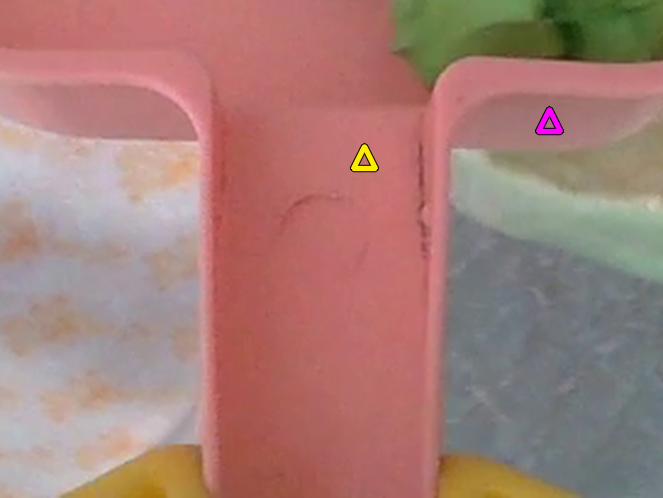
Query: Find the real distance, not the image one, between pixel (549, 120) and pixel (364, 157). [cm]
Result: 2.5cm.
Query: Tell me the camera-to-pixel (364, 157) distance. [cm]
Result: 9.7cm.
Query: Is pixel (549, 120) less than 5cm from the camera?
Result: No.
